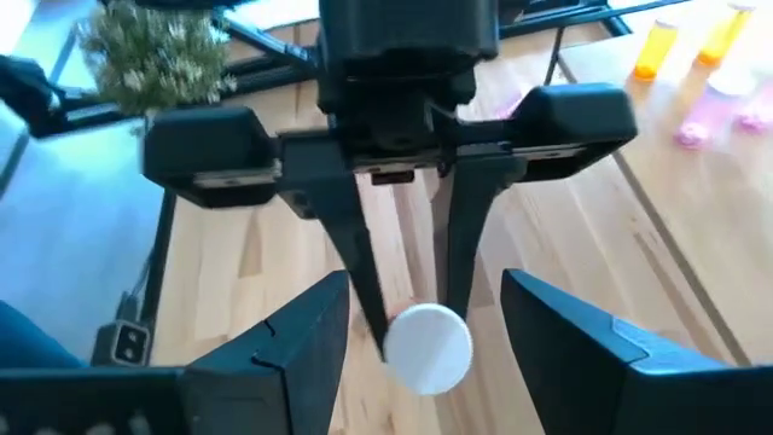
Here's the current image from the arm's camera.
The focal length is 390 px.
[INFO] wrist-cam gripper alignment to the pink bottle @ (731,82) (cm; positive means right and down): (+23.9, -4.8)
[INFO] fingertip centering move for the white cap @ (428,340) (cm; count right and down as positive): (+0.0, +1.9)
[INFO] depth to the white cap @ (428,340) (cm): 11.7
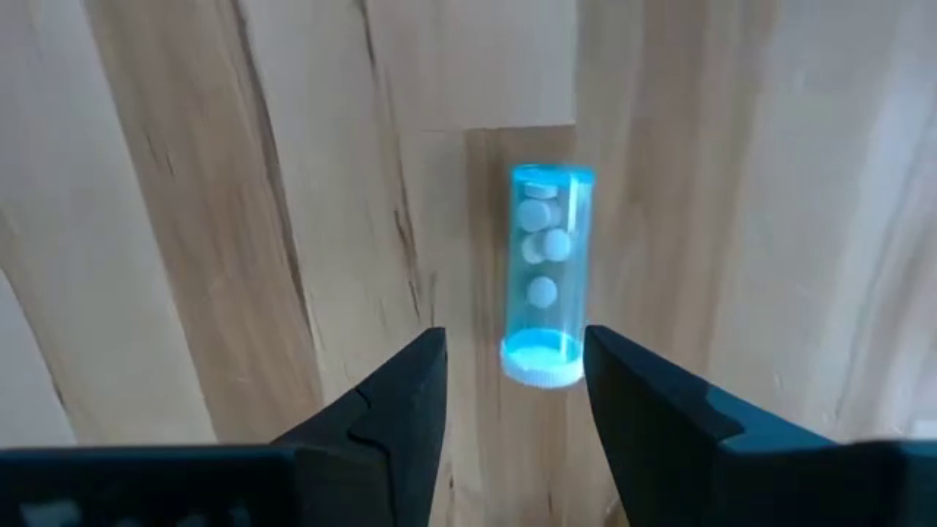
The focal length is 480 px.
[INFO] wrist-cam gripper alignment to the teal medicine bottle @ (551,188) (cm; use signs: + is right and down): (+1.0, -2.9)
[INFO] depth to the teal medicine bottle (cm): 13.2
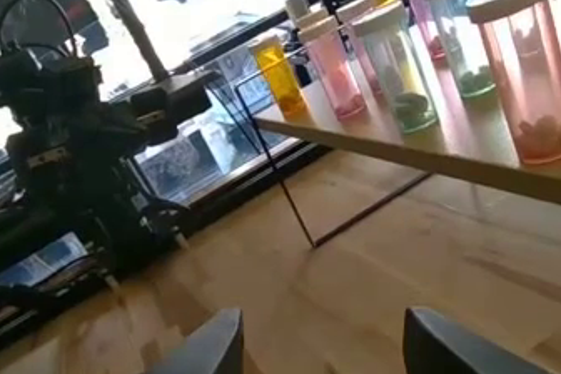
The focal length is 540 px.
[INFO] wrist-cam gripper alignment to the bottle @ (510,10) (cm; positive means right and down): (+6.3, -6.3)
[INFO] depth to the bottle @ (510,10) (cm): 17.4
